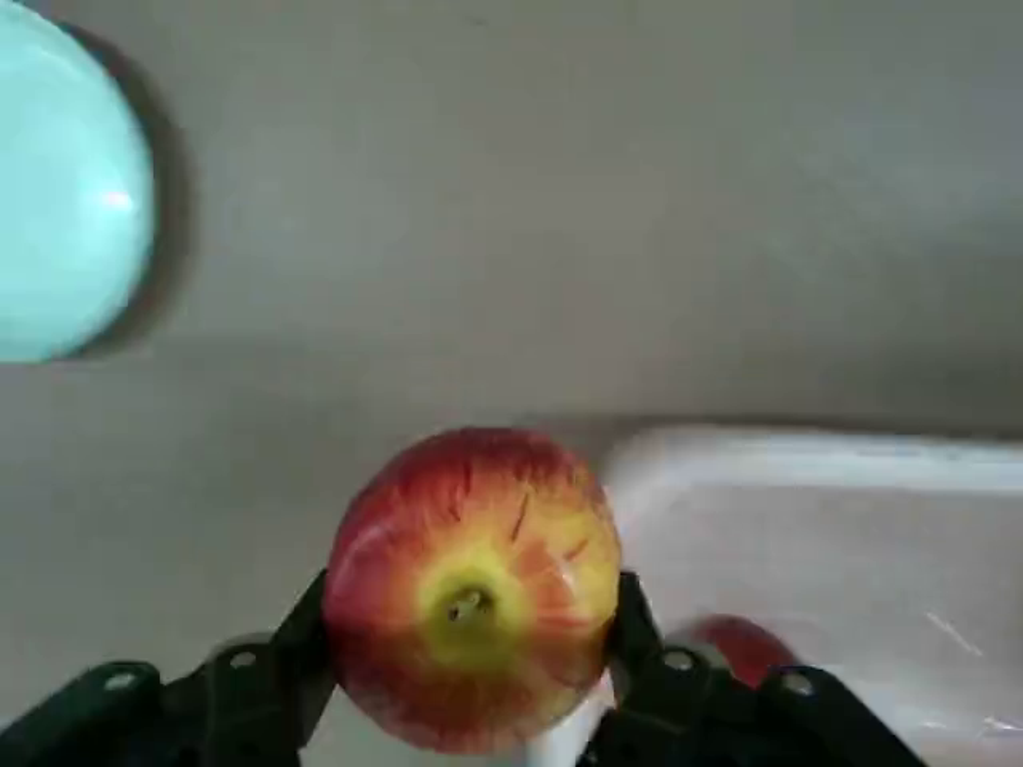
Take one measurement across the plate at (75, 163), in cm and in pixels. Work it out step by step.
Physical size ≈ 16.8 cm
Edge pixels: (76, 43), (76, 347)
Apparent size = 347 − 43 = 304 px
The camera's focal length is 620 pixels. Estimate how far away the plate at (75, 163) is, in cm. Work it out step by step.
Depth = focal length × physical size ÷ apparent size = 620 × 16.8 ÷ 304 = 34.3 cm
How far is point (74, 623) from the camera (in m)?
0.426
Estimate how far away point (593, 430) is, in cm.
36.2
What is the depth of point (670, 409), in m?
0.355
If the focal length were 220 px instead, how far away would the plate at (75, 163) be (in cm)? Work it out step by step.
Depth = focal length × physical size ÷ apparent size = 220 × 16.8 ÷ 304 = 12.2 cm
